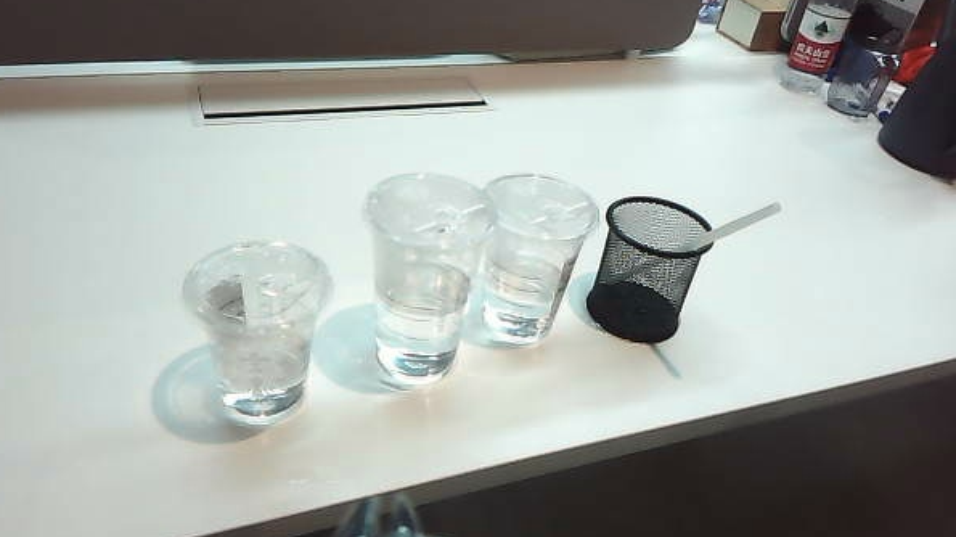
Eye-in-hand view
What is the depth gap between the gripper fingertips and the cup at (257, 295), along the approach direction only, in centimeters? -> 35.7 cm
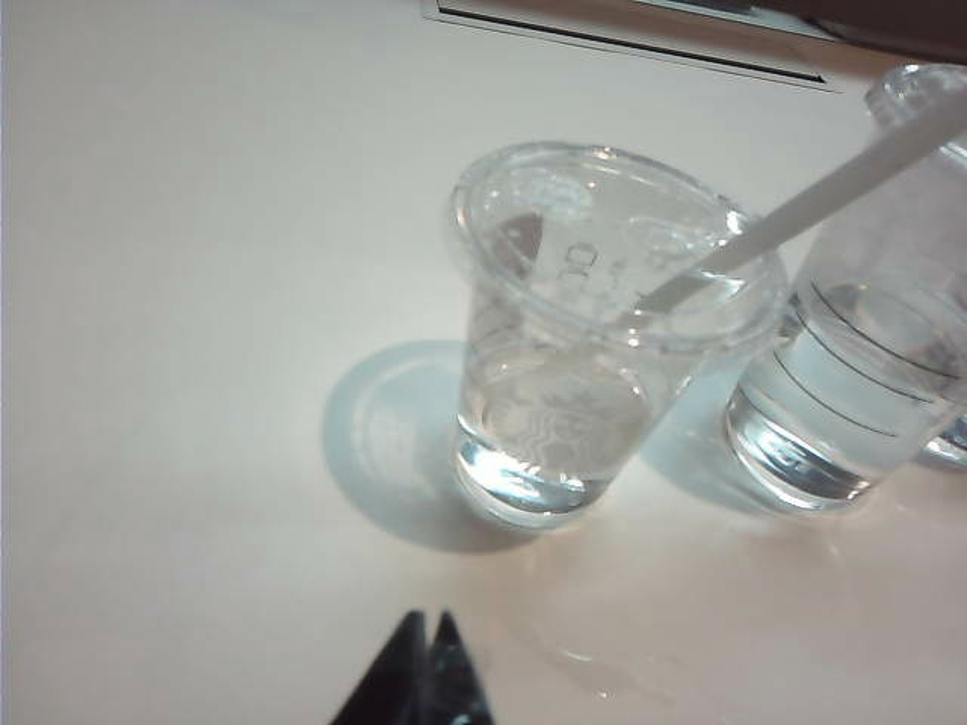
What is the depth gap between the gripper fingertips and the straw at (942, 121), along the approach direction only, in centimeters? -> 9.0 cm
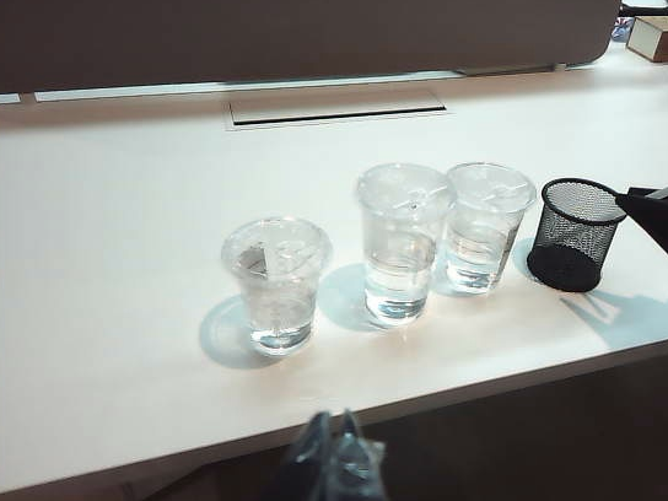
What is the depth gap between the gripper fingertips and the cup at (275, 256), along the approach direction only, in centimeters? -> 36.4 cm
